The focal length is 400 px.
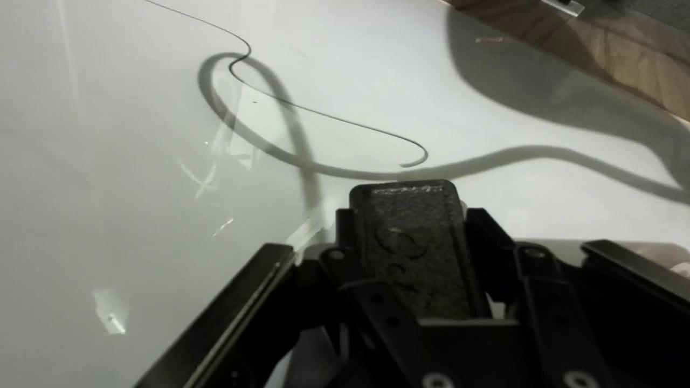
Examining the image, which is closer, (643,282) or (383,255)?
(643,282)

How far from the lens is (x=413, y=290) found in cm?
14.5

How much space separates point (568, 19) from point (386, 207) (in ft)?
2.721

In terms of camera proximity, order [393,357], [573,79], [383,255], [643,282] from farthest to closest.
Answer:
1. [573,79]
2. [383,255]
3. [643,282]
4. [393,357]

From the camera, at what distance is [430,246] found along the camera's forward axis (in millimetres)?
156

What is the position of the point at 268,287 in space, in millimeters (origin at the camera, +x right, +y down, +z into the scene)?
(-20, 25, 105)

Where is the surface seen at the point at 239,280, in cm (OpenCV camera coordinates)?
(-2.9, 2.4, 10.8)

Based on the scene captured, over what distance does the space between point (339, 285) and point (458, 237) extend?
7.1 cm

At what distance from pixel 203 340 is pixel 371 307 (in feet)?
0.124

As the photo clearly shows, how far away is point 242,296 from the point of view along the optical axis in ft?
0.331

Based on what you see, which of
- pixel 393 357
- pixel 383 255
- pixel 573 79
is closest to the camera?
pixel 393 357

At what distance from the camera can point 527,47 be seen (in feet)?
1.930

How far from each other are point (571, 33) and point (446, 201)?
71.9cm

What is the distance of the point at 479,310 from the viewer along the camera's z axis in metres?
0.137

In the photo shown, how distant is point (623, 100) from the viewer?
21.31 inches

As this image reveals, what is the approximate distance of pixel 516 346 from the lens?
0.293ft

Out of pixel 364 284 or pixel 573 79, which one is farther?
pixel 573 79

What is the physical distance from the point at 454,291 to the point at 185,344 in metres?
0.094

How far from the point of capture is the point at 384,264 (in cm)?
15.2

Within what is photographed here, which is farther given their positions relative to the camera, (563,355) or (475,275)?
(475,275)

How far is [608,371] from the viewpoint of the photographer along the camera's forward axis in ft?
0.241

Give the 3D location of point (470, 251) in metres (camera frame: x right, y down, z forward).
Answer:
(0.050, 0.023, 0.156)
